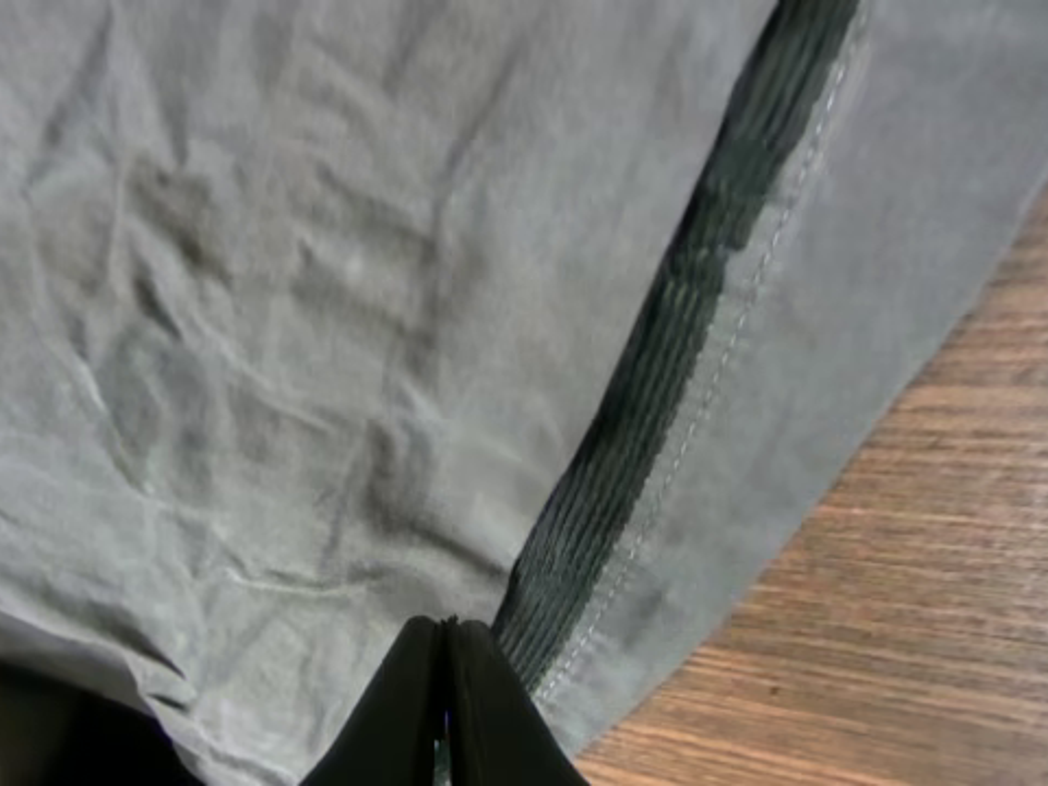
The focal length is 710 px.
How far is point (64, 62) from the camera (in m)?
0.116
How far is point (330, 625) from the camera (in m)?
0.141
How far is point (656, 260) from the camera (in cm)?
9.2
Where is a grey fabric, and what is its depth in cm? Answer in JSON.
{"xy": [968, 77], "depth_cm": 7.2}
